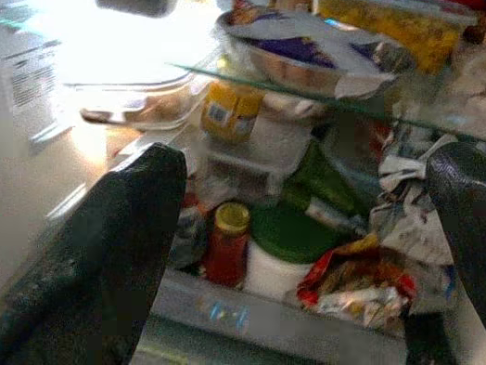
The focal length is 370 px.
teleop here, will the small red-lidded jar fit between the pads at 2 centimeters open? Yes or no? No.
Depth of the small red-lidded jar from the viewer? The z-distance from the camera to the small red-lidded jar is 39.6 centimeters.
